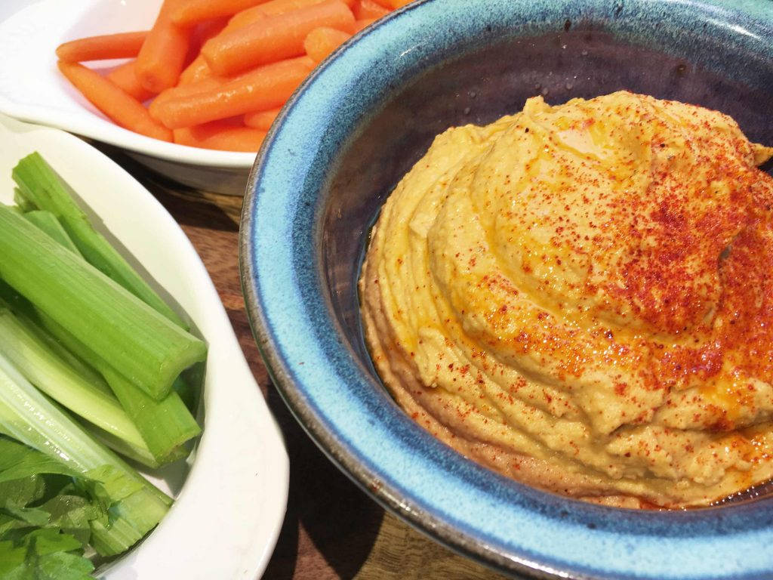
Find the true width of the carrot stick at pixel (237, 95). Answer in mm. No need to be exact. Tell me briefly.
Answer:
That'd be about 14mm.
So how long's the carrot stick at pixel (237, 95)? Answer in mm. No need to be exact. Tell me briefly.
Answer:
It comes to about 61mm.
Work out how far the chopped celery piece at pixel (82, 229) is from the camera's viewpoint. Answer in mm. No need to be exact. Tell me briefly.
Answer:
Close to 342mm.
